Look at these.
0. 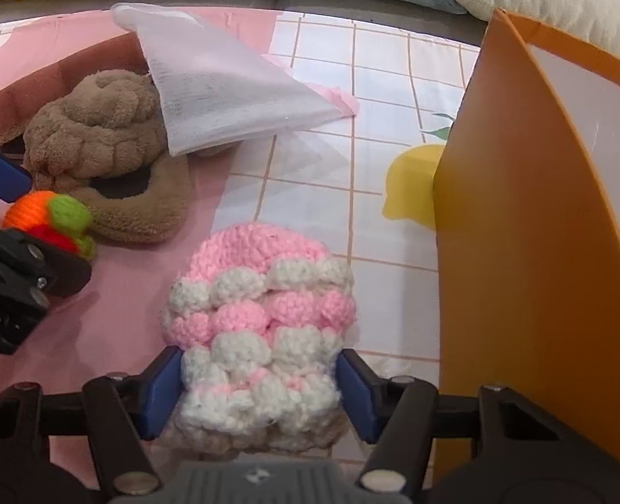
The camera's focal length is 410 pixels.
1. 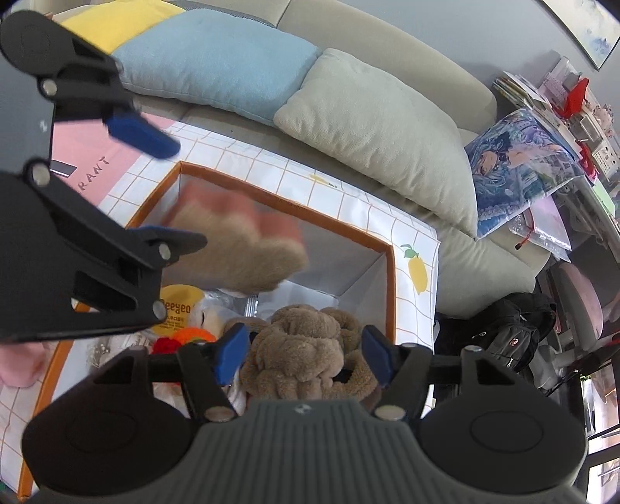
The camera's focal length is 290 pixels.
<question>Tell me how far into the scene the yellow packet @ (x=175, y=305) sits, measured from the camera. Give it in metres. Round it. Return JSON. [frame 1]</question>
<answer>{"result_m": 0.22}</answer>
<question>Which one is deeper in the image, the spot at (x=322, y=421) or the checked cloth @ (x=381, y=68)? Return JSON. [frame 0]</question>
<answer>{"result": "checked cloth @ (x=381, y=68)"}</answer>
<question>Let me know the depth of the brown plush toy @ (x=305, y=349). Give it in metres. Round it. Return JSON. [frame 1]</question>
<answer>{"result_m": 0.18}</answer>
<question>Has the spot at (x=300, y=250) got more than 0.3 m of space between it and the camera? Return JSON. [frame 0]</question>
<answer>{"result": false}</answer>
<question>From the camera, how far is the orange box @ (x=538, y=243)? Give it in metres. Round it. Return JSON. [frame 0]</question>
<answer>{"result_m": 0.11}</answer>
